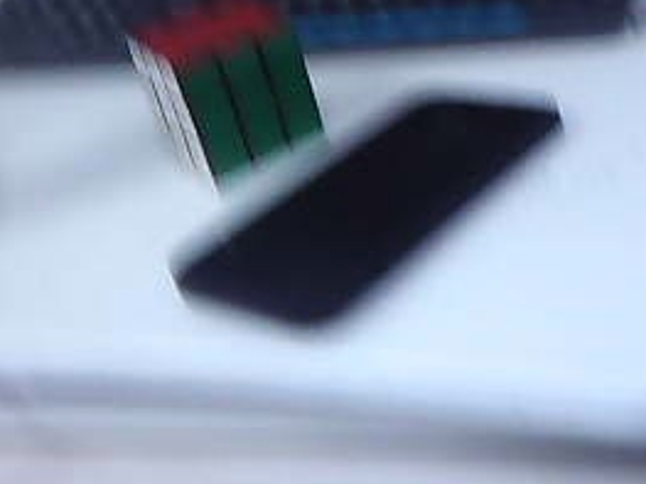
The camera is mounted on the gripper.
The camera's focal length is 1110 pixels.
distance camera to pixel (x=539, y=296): 36.6 centimeters
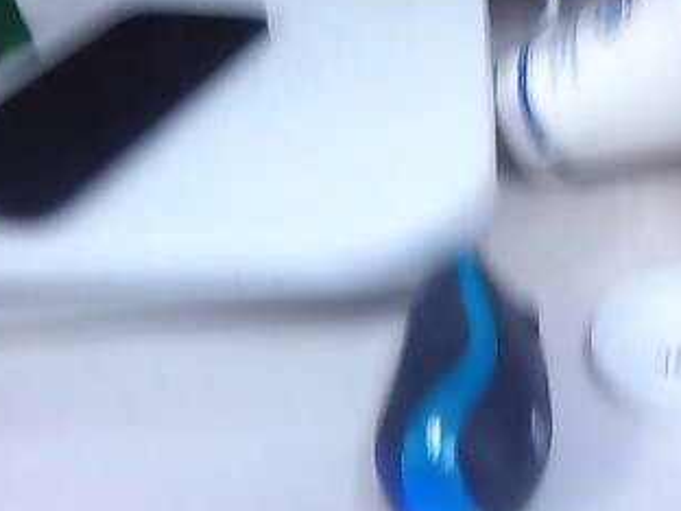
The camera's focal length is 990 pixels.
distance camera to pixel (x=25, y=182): 36.6 centimeters
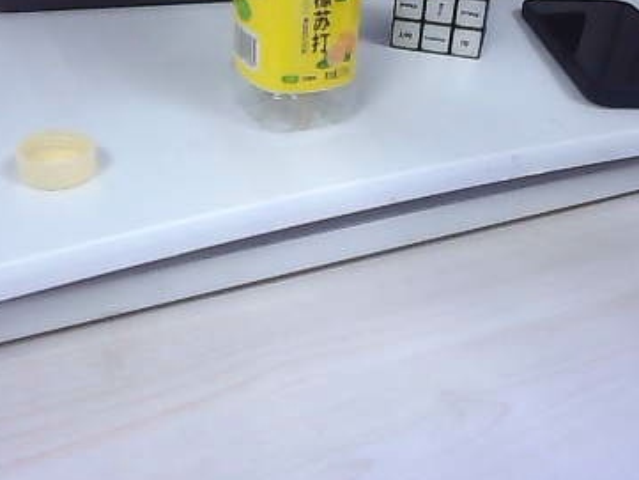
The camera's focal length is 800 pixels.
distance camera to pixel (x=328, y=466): 31.1 centimeters
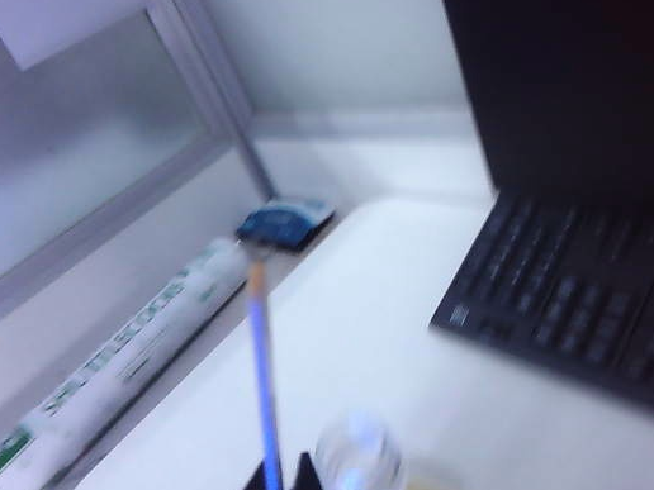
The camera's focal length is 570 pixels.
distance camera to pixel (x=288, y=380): 51.3 centimeters
